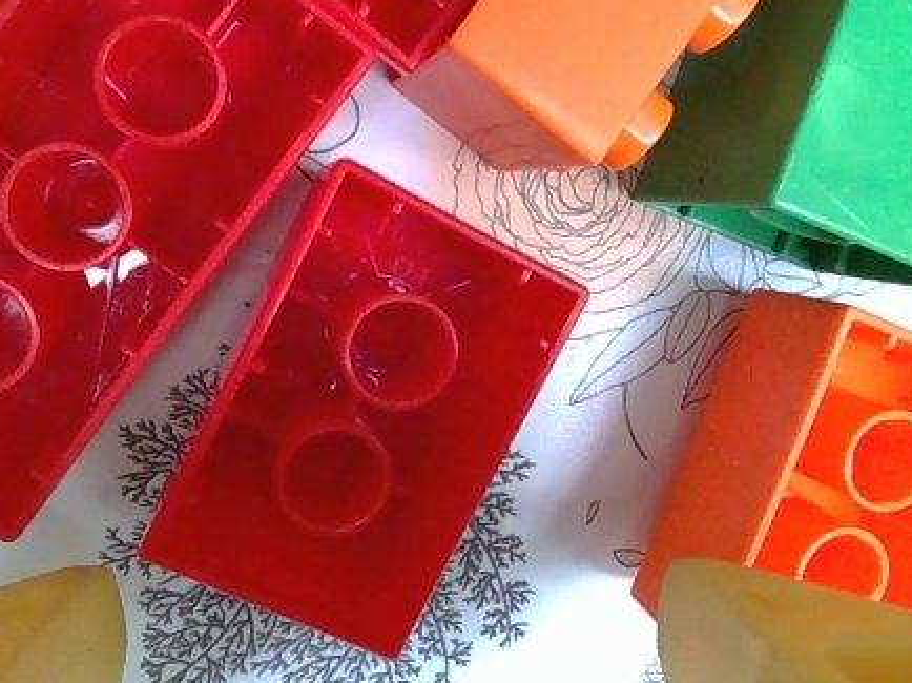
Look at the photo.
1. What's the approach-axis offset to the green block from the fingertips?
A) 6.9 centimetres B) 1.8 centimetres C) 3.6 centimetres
B) 1.8 centimetres
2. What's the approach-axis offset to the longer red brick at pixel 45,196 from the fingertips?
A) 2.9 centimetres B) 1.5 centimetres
B) 1.5 centimetres
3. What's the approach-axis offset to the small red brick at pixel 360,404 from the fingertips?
1.5 centimetres
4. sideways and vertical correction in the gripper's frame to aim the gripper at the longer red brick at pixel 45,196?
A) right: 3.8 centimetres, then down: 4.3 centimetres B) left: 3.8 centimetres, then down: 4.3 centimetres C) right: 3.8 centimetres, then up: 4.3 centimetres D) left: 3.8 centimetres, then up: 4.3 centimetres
D) left: 3.8 centimetres, then up: 4.3 centimetres
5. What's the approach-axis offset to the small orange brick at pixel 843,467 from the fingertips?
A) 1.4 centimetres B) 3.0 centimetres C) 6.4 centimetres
A) 1.4 centimetres
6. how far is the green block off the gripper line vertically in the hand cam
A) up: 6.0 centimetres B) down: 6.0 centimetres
A) up: 6.0 centimetres
